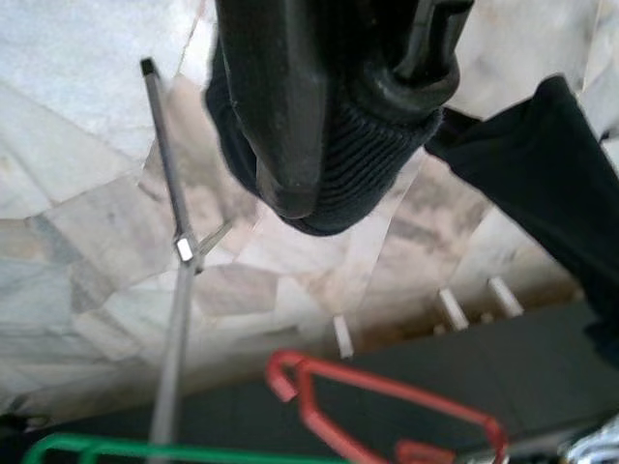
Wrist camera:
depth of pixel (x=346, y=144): 7.0 cm
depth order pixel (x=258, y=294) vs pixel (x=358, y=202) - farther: pixel (x=258, y=294)
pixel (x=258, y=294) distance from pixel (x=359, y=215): 117.9 cm
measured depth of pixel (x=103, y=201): 93.4 cm
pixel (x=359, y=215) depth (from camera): 10.3 cm
